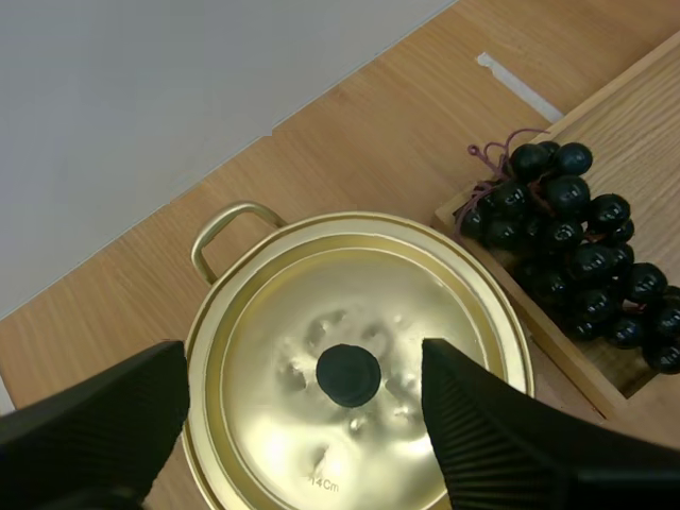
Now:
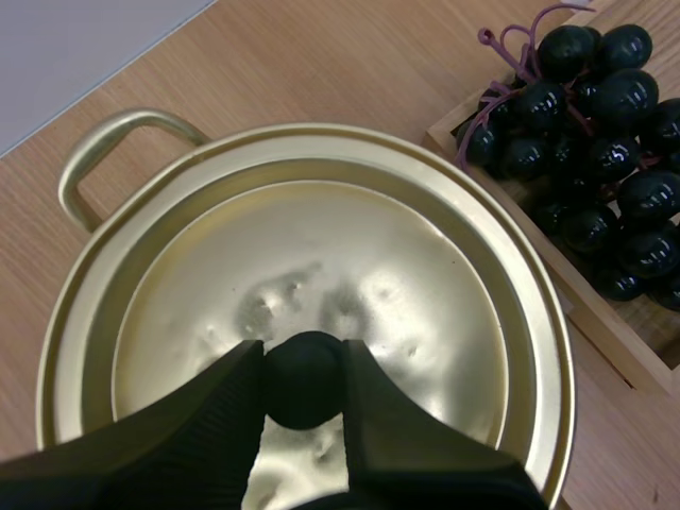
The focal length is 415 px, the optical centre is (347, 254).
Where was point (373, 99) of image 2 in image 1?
[398, 187]
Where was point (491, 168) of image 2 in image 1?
[481, 240]
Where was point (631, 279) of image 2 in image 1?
[589, 325]
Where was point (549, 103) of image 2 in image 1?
[517, 196]
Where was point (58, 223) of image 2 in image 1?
[167, 274]
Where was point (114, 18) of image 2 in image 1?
[215, 131]
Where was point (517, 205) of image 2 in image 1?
[502, 267]
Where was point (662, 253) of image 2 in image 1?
[601, 303]
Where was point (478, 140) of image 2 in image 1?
[469, 220]
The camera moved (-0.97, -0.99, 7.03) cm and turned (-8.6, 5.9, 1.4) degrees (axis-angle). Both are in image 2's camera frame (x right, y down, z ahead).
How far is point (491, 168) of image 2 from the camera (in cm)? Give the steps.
Match in image 1: (481, 240)
Lens distortion: small
With the camera's turn undone = (481, 240) rotated by (8.6, -5.9, -1.4) degrees = (436, 175)
Shift in x = 436 - 491 = -55 px
Pixels from centre = 436 - 347 = 89 px
Depth = (focal length · move right - pixels from centre · move ahead) / shift = (415 · (-0.97) - 89 · 7.03) / (-55) = (-402.55 - 625.67) / (-55) = -1028.22 / (-55) = 18.7 cm
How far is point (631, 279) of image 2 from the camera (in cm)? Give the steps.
Match in image 1: (589, 325)
Lens distortion: small
With the camera's turn undone = (589, 325) rotated by (8.6, -5.9, -1.4) degrees = (533, 255)
Shift in x = 533 - 631 = -98 px
Pixels from centre = 533 - 347 = 186 px
Depth = (focal length · move right - pixels from centre · move ahead) / shift = (415 · (-0.97) - 186 · 7.03) / (-98) = (-402.55 - 1307.58) / (-98) = -1710.13 / (-98) = 17.5 cm
